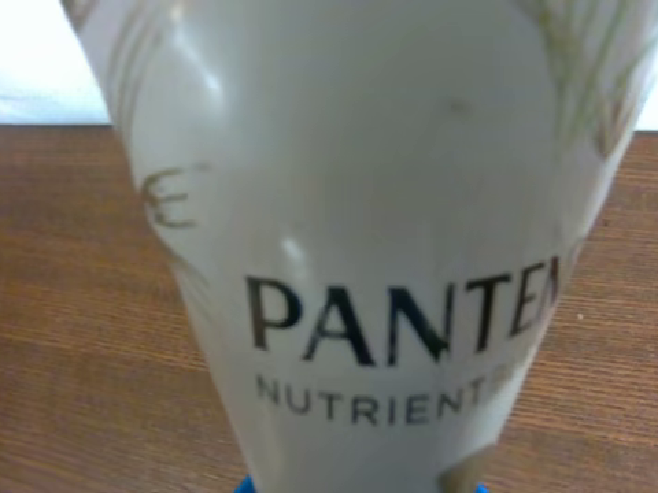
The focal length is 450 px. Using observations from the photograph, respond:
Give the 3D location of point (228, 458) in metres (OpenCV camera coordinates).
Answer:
(-0.048, 0.102, 0.218)

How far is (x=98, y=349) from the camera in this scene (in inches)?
10.26

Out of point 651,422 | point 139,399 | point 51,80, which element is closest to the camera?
point 651,422

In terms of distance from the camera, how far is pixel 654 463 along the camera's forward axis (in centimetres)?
16.7

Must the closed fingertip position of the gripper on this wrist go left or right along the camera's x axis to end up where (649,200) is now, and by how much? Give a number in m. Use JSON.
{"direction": "right", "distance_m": 0.147}

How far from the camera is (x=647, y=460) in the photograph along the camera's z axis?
0.168m

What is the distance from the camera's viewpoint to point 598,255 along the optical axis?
0.656ft

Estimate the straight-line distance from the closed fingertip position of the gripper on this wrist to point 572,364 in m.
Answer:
0.138

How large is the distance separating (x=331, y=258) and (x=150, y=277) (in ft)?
0.815

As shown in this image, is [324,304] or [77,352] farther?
[77,352]

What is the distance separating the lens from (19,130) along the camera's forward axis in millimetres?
351

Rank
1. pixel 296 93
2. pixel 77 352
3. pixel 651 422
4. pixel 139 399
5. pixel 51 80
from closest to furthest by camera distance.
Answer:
pixel 296 93, pixel 651 422, pixel 139 399, pixel 77 352, pixel 51 80

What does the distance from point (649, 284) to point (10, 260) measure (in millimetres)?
371

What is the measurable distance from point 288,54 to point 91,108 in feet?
1.063

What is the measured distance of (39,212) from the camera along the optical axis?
0.313 meters

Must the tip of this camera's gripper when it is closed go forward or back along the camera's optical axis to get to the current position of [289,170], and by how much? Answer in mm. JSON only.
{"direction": "back", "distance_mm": 54}

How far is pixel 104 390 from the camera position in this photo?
25.0 centimetres

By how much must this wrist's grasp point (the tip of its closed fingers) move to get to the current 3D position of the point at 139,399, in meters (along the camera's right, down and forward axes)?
(-0.107, 0.047, 0.148)

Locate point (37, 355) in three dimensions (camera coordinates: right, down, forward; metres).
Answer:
(-0.170, 0.064, 0.271)

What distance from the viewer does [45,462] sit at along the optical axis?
0.804 feet

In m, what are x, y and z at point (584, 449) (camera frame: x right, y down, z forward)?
(0.106, 0.084, 0.176)

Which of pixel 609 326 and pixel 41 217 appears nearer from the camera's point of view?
pixel 609 326

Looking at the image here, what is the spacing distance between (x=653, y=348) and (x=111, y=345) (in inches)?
10.76

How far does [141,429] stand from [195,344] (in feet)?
0.162

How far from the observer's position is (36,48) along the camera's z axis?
259mm

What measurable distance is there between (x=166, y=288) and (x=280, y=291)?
23.5 centimetres
